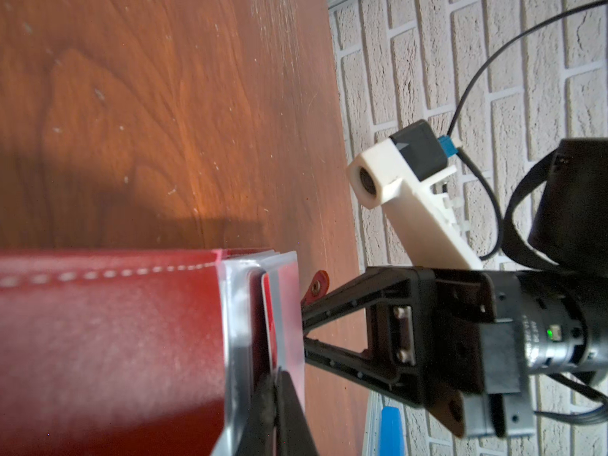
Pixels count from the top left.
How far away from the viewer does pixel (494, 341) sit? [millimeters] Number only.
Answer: 118
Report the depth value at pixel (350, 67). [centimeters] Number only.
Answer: 54
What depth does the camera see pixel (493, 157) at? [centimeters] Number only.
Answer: 49
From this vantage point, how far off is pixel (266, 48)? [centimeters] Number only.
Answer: 19
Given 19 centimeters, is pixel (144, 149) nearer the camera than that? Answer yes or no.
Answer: Yes
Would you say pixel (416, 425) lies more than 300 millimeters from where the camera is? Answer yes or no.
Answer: Yes
